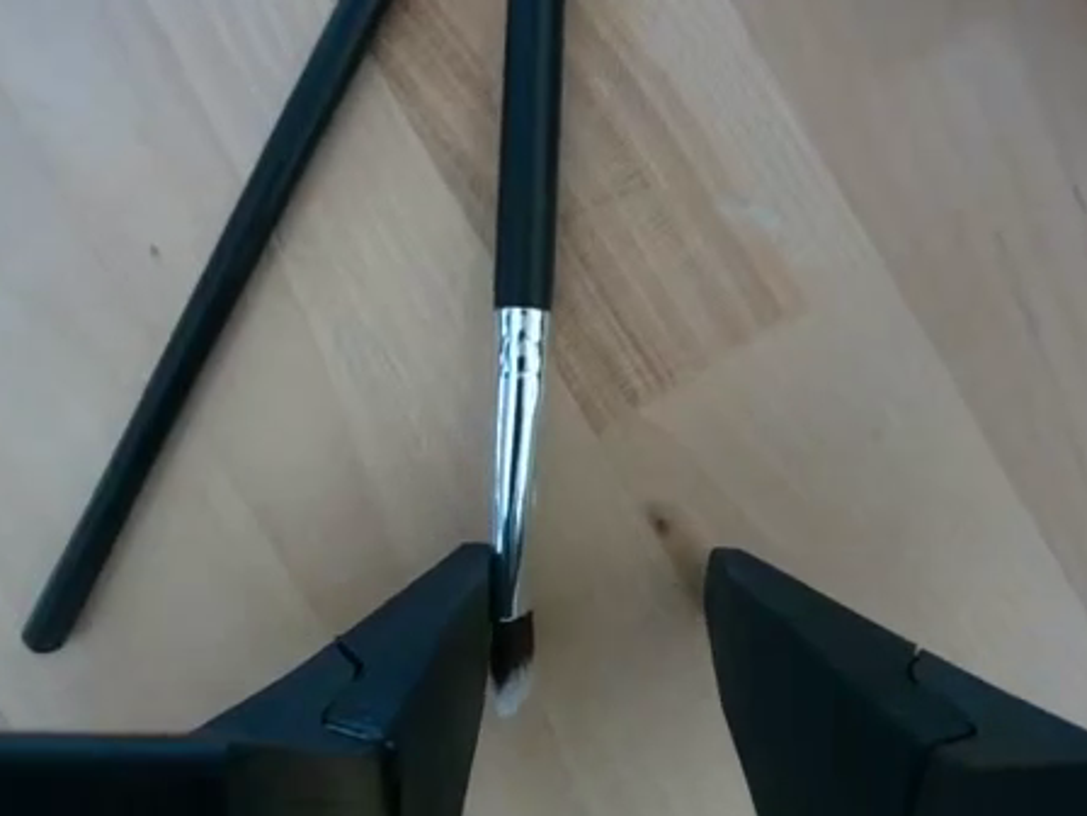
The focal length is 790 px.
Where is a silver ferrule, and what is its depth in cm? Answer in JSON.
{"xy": [520, 324], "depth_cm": 9.4}
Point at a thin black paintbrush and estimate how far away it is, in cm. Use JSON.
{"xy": [530, 244], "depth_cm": 9.2}
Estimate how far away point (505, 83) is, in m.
0.092
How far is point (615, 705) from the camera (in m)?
0.100
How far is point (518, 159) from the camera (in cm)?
9.1
